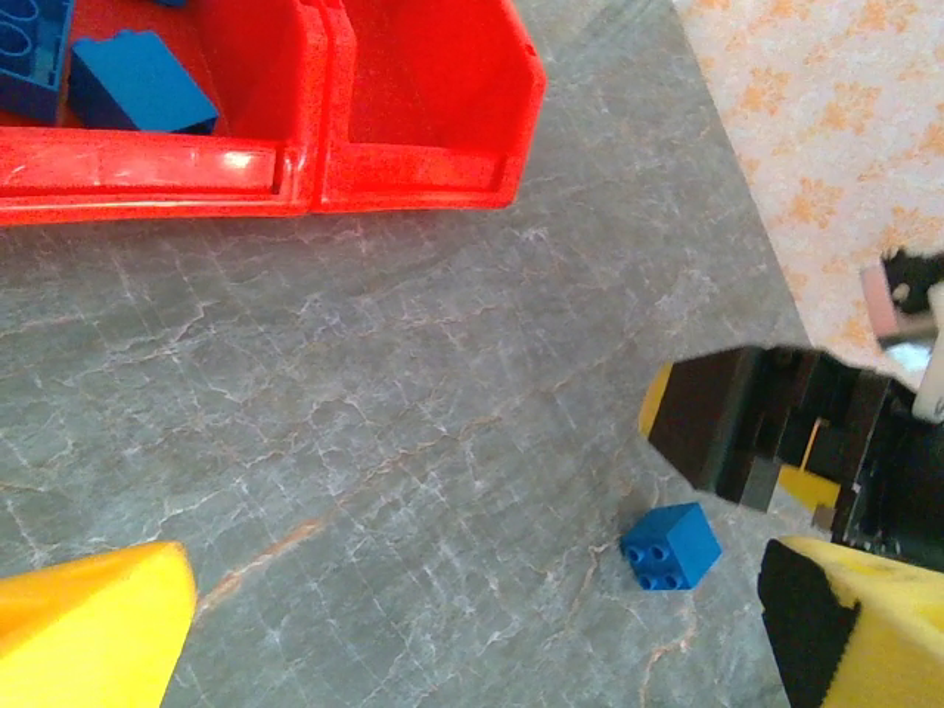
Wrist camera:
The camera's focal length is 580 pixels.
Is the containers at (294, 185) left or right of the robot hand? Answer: Easy: left.
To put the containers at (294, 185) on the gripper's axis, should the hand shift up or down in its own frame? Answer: It's up.
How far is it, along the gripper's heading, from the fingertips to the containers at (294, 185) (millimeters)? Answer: Approx. 162 mm.
